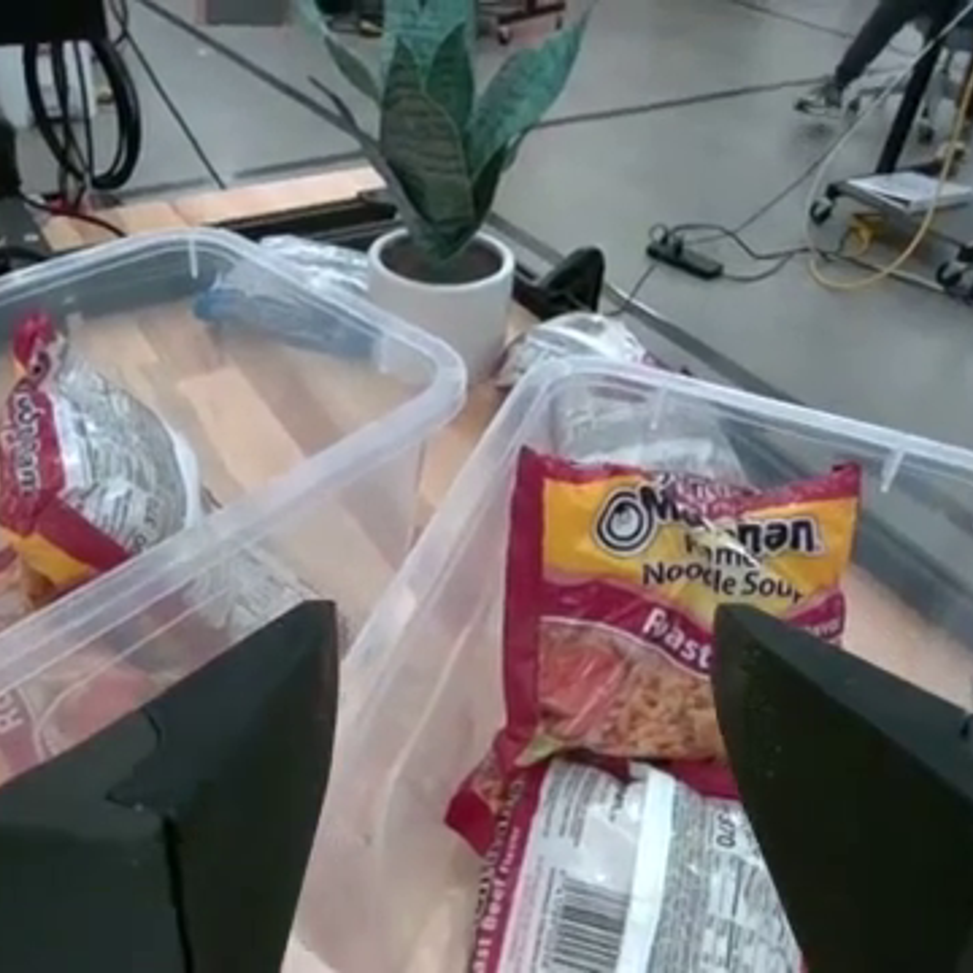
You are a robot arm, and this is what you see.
- Would the gripper still be short of the plant after advancing 20 centimetres in the direction it points?
= yes
- Question for the scene: gripper goes 17 centimetres ahead in its facing direction — is the packet at x=625, y=890 still beyond it?
= no
- does the gripper's pointing line pass within 3 centimetres of the plant
= no
- Please tell me how far I should go up or down in the tool frame to center on the packet at x=625, y=890. Measure in cm. Use signs: + is up.
= -15.2
- Compute the lateral displacement of the packet at x=625, y=890 from the center of the fingertips. Measure in cm. Use signs: + is right.
= +4.3
